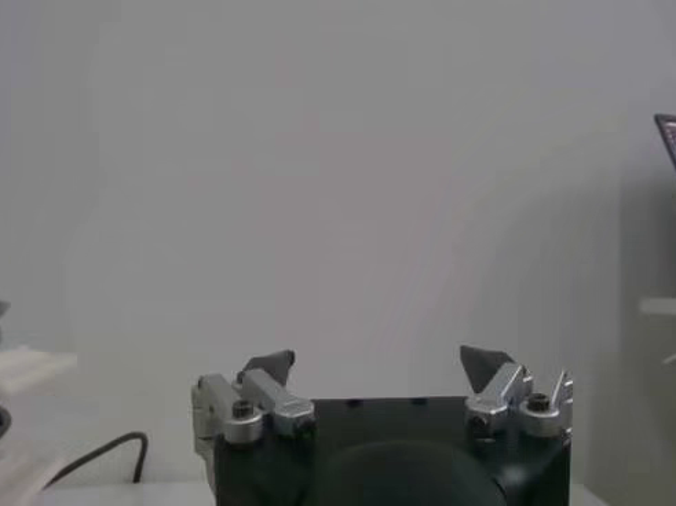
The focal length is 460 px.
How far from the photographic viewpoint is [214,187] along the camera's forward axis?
534mm

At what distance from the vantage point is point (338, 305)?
547 mm

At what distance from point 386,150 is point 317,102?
0.099 metres

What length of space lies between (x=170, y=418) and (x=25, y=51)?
432mm

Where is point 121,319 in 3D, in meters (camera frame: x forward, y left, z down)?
(0.528, 0.242, 0.075)

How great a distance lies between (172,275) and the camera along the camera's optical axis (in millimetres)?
532

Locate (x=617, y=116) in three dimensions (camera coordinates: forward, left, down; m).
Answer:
(0.587, -0.375, -0.184)

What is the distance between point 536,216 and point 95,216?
52.7 cm

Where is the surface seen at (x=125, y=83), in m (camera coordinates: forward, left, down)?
(0.523, 0.234, -0.188)

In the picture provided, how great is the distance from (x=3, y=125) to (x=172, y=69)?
0.188 meters

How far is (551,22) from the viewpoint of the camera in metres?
0.579

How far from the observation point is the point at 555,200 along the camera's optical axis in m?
0.576

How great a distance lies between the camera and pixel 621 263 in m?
0.584

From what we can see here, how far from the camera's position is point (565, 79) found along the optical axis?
1.901 ft

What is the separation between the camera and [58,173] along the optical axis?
0.520 meters

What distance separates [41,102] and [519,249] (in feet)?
1.897

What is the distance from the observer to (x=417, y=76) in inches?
21.95

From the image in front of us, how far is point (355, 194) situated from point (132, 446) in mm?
386
